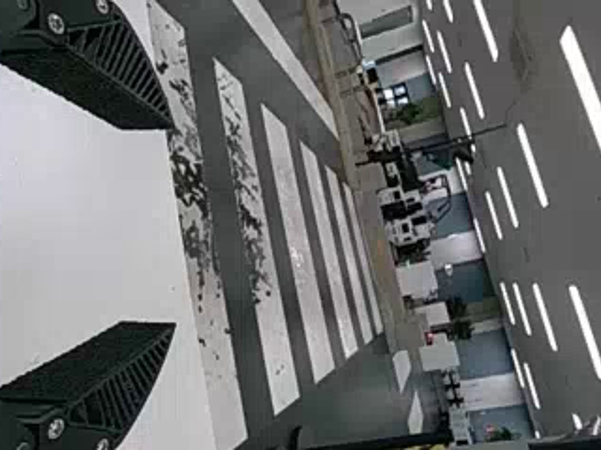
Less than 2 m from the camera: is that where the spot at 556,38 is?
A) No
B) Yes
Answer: A
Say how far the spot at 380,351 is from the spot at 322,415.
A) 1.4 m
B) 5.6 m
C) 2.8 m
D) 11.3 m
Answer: C
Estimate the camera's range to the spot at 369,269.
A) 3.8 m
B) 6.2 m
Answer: B
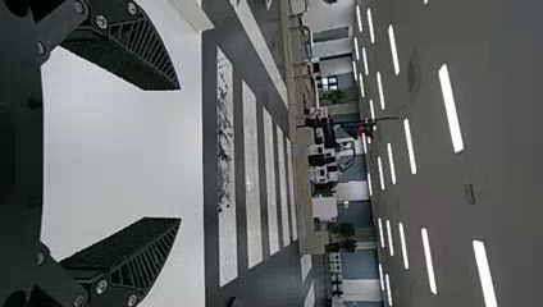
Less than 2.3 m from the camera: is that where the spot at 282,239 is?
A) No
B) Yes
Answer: A
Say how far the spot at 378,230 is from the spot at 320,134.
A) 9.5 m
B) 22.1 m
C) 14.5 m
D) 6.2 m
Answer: D
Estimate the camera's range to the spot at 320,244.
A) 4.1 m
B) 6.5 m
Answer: B
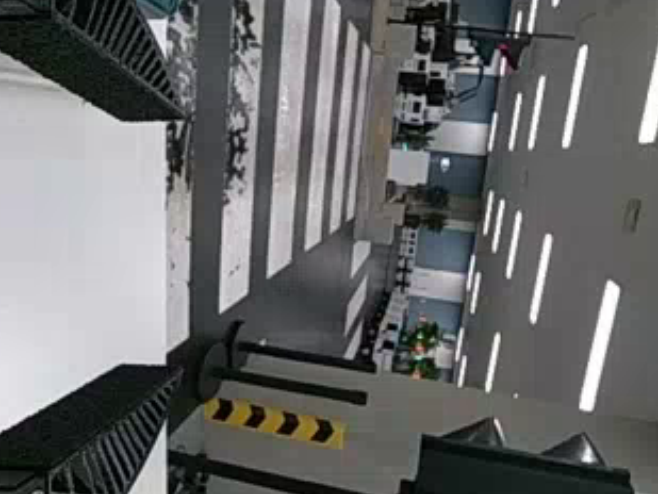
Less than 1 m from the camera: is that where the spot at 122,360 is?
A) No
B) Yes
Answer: B
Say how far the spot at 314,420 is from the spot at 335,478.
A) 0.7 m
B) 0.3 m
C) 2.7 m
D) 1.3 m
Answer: B
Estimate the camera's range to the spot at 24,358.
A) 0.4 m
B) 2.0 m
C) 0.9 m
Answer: A
